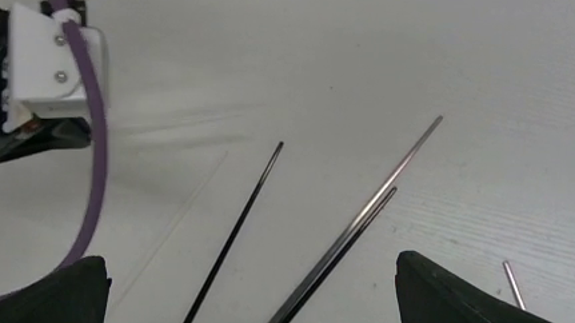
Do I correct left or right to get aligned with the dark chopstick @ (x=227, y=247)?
left
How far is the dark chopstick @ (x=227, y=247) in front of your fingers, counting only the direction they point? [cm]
16
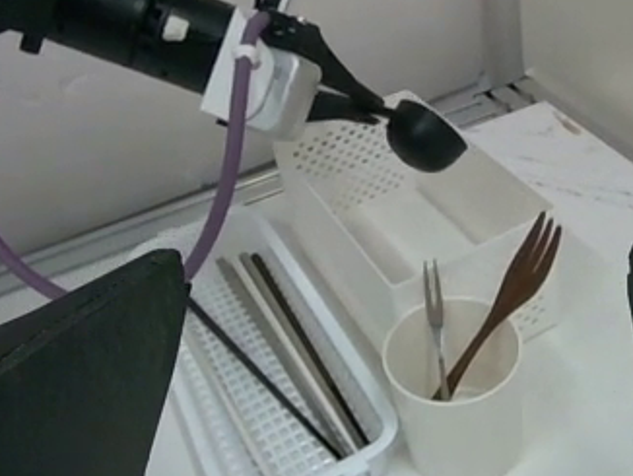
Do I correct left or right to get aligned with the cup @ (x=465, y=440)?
right
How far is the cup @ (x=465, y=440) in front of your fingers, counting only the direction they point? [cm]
7
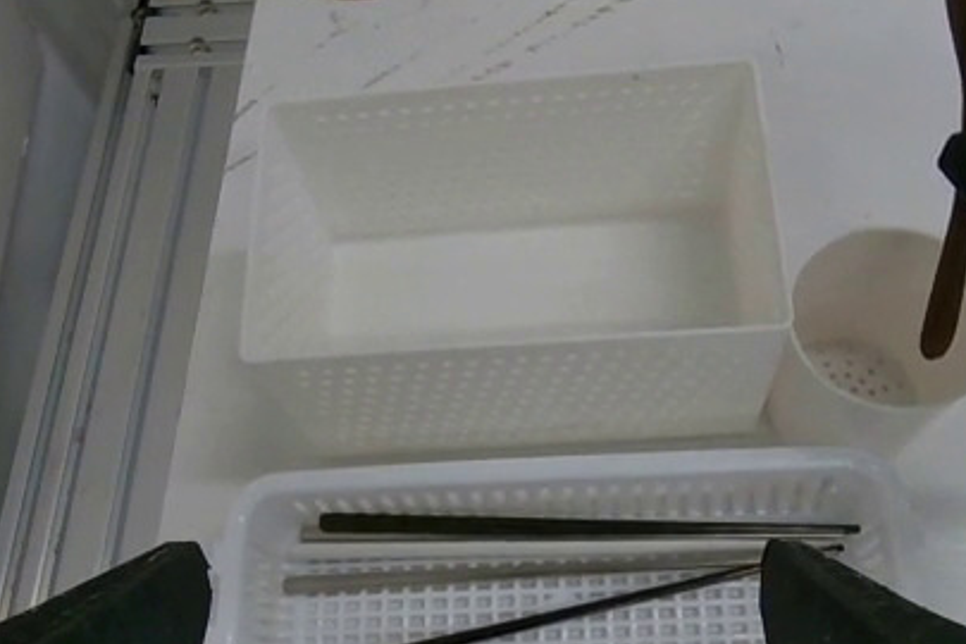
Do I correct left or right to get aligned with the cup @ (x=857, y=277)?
right
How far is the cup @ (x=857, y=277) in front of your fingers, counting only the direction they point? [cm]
21
